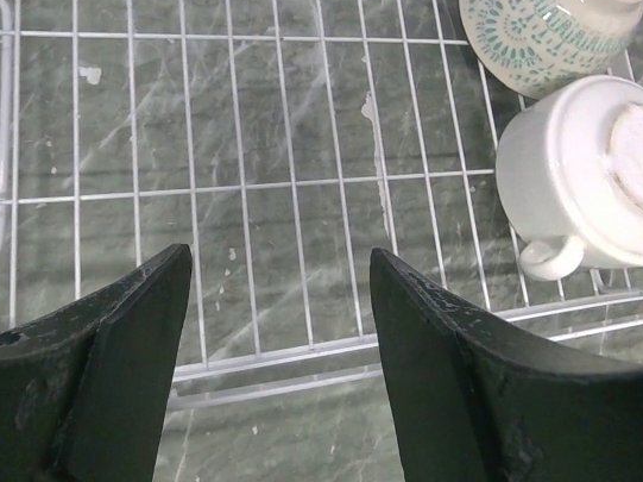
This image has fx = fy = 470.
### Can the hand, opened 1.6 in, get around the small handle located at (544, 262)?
Yes

